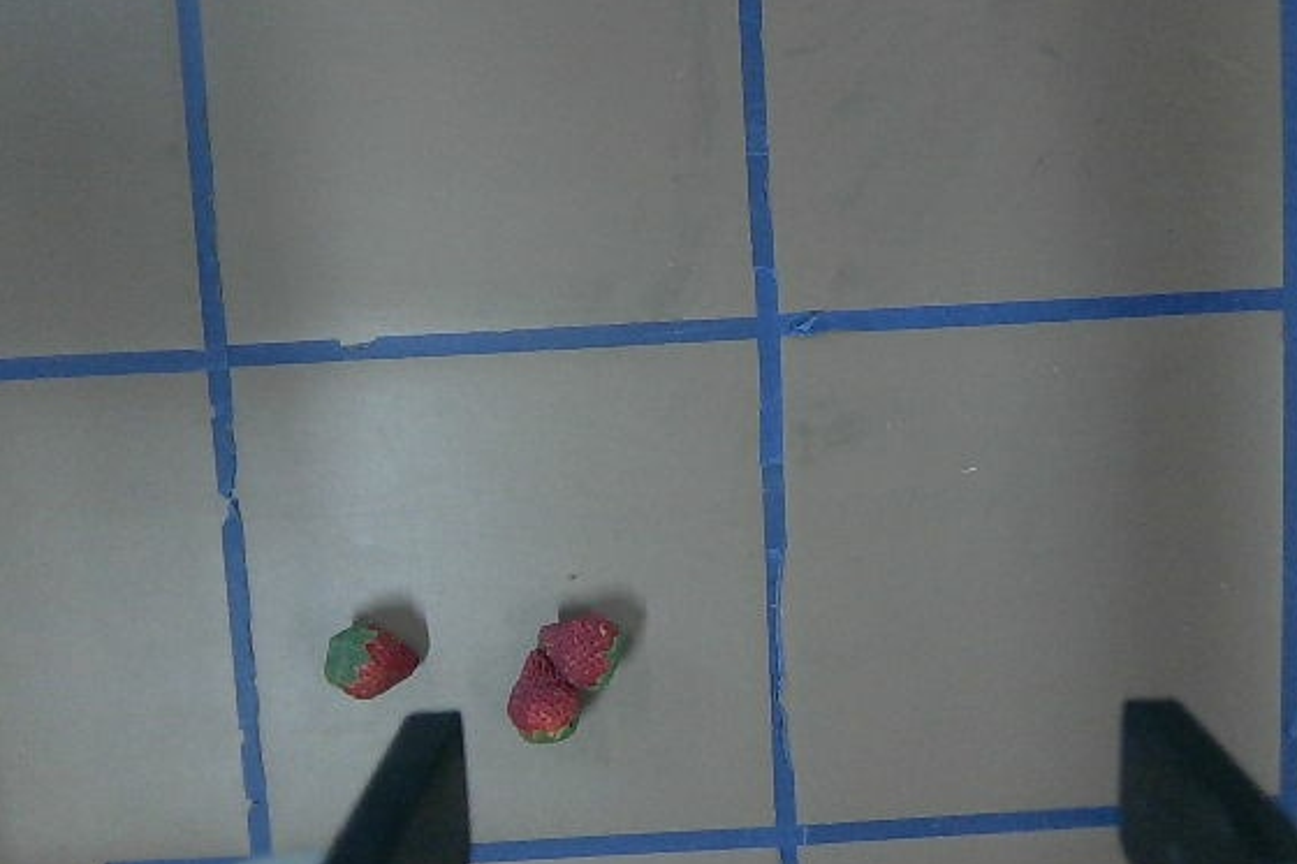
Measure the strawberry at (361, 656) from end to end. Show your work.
Physical size ~ 3.2 cm
Opposite edges: (339, 634), (391, 686)
Apparent size = sqrt((391 - 339)**2 + (686 - 634)**2) = 74 px
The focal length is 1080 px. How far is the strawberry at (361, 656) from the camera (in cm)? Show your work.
Distance from the camera = focal length * physical size / apparent size = 1080 * 3.2 / 74 = 46.7 cm
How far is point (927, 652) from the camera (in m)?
0.49
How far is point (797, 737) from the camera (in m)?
0.50
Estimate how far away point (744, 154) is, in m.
0.47
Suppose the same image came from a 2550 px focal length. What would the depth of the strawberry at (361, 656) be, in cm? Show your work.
Distance from the camera = focal length * physical size / apparent size = 2550 * 3.2 / 74 = 110.3 cm
